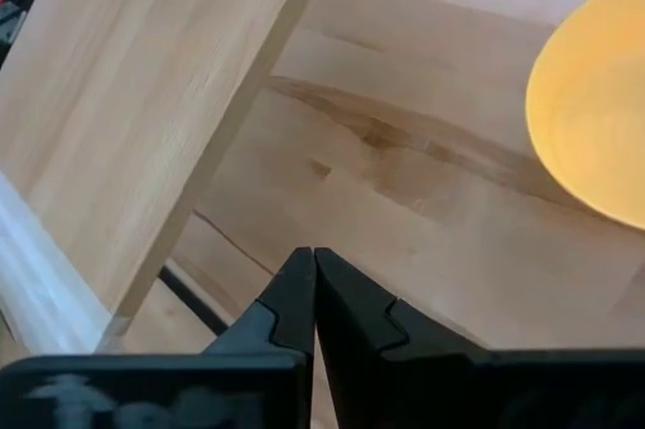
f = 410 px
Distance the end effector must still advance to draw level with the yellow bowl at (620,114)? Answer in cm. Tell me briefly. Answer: 11.1 cm along the approach axis.
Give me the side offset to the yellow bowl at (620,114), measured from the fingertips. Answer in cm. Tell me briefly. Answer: Roughly 15.9 cm right for the yellow bowl at (620,114).
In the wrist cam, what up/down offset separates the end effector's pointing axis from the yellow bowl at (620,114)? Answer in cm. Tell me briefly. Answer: I'd say 2.6 cm up.
